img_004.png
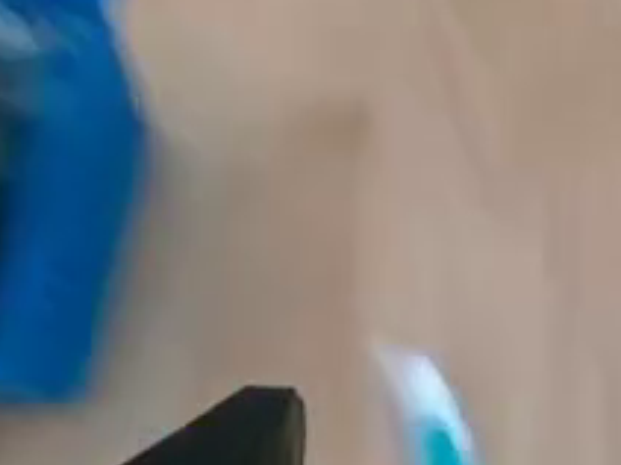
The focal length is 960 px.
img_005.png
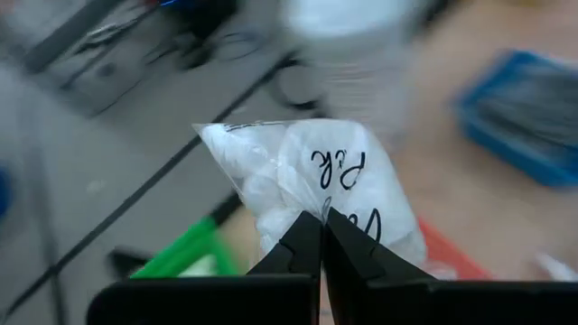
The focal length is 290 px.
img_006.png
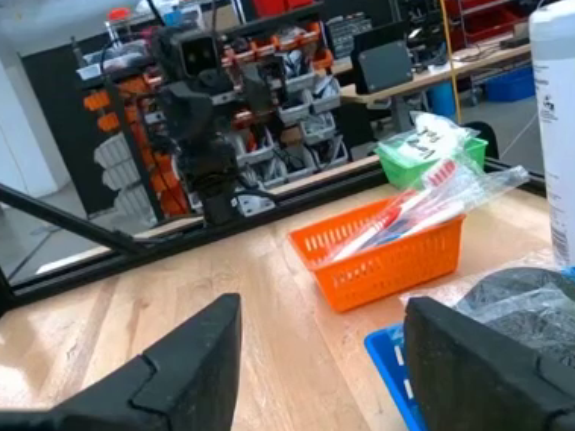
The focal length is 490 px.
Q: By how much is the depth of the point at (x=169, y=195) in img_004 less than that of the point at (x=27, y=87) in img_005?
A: 240.2 cm
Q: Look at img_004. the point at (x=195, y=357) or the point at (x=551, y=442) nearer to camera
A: the point at (x=551, y=442)
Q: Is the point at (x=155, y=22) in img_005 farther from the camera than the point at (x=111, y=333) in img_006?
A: yes
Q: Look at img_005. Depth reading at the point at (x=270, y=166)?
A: 12.1 cm
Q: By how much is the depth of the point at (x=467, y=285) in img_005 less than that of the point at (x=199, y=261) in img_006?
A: 65.4 cm
